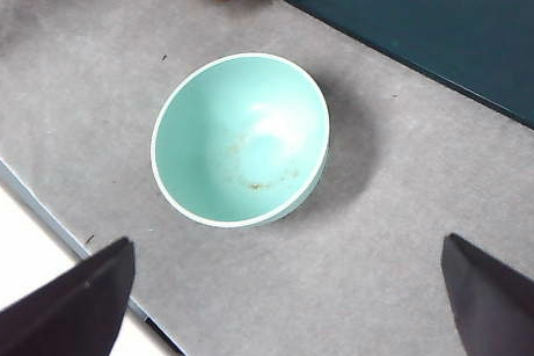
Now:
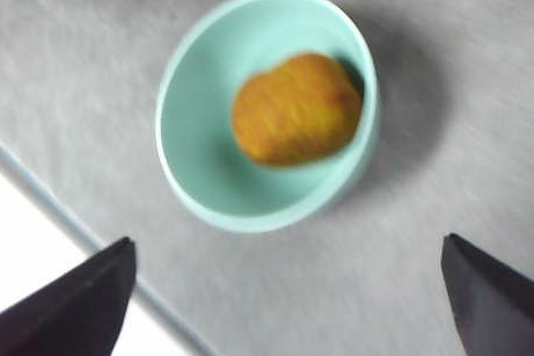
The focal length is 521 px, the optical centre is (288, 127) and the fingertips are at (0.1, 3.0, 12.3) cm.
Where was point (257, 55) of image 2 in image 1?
[239, 98]
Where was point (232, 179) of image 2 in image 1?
[202, 190]
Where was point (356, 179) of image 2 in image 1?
[302, 200]
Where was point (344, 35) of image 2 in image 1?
[309, 95]
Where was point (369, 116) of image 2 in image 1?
[320, 156]
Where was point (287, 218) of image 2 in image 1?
[243, 223]
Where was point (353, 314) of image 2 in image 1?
[284, 304]
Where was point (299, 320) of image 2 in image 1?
[240, 307]
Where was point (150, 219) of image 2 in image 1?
[121, 218]
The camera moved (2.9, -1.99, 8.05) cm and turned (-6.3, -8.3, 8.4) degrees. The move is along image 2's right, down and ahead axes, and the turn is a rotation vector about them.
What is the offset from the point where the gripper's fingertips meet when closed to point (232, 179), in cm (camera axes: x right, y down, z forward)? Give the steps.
Same point in image 1: (202, 190)
Lens distortion: small
With the camera's turn undone = (202, 190) rotated by (6.3, 8.3, -8.4) degrees = (284, 138)
Shift in x = 284 − 232 = 52 px
Pixels from centre = 284 − 288 = -4 px
Depth = (focal length × move right − pixels from centre × move ahead) / shift = (521 × 2.9 − (-4) × 8.05) / 52 = (1510.9 − (-32.2)) / 52 = 1543.1 / 52 = 29.7 cm
Right of the camera = (x − centre x) × depth / focal length = (232 − 288) × 29.7 / 521 = -3.2 cm
Down from the camera = (y − centre y) × depth / focal length = (179 − 127) × 29.7 / 521 = 3.0 cm
From the fingertips = (right, down, depth) − fingertips = (-3.2, 3.0, 29.7) − (0.1, 3.0, 12.3) = (-3.3, 0.0, 17.4) cm
Is that point where the fingertips would close? no
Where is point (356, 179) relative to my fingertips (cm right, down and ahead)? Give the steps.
Same point in image 1: (302, 200)
Lens distortion: small
With the camera's turn undone = (302, 200) rotated by (6.3, 8.3, -8.4) degrees = (384, 135)
Shift in y = 135 − 179 = -44 px
Pixels from centre = 135 − 127 = 8 px
Depth = (focal length × move down − pixels from centre × move ahead) / shift = (521 × (-1.99) − 8 × 8.05) / (-44) = (-1036.79 − 64.4) / (-44) = -1101.19 / (-44) = 25.0 cm
Right of the camera = (x − centre x) × depth / focal length = (356 − 288) × 25.0 / 521 = 3.3 cm
Down from the camera = (y − centre y) × depth / focal length = (179 − 127) × 25.0 / 521 = 2.5 cm
From the fingertips = (right, down, depth) − fingertips = (3.3, 2.5, 25.0) − (0.1, 3.0, 12.3) = (3.2, -0.5, 12.7) cm
Is that point where the fingertips would close? no
